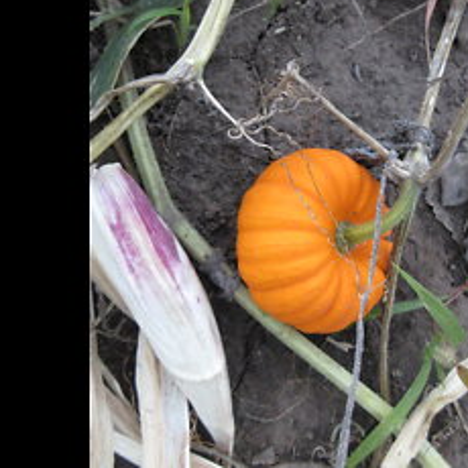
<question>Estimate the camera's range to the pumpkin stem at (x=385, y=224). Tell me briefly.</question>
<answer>Somewhere near 65.6 cm.</answer>
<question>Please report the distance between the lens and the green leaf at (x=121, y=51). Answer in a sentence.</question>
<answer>It's roughly 63.9 cm from the lens.</answer>
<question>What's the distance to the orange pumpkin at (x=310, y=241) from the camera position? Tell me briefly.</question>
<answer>Roughly 66.6 cm from the viewpoint.</answer>
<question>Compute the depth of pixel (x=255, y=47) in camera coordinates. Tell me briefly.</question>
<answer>Looks like 72.6 cm.</answer>
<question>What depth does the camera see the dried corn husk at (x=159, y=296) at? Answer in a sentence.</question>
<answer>It's 62.5 cm away.</answer>
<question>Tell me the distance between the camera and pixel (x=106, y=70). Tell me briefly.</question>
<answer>Roughly 64.3 cm.</answer>
